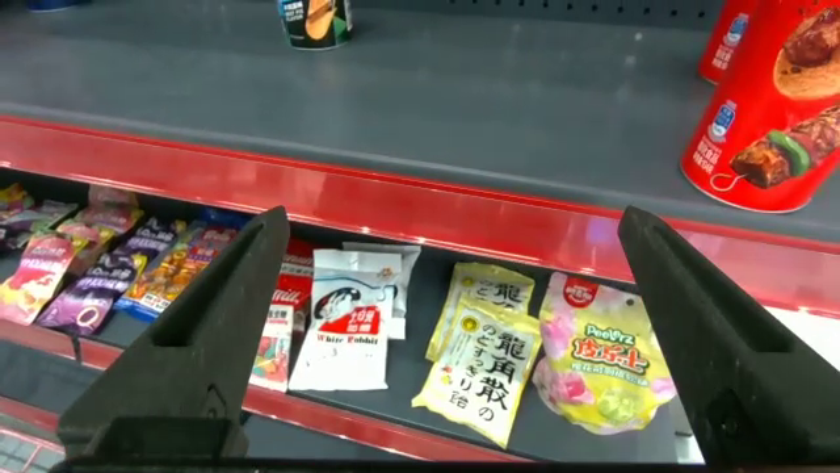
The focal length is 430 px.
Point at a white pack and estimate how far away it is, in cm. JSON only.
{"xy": [343, 359], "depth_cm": 60.2}
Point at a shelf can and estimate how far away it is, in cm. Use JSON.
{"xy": [733, 20], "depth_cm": 30.4}
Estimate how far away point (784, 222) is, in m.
0.211
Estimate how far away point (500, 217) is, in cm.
24.2
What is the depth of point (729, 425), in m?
0.077
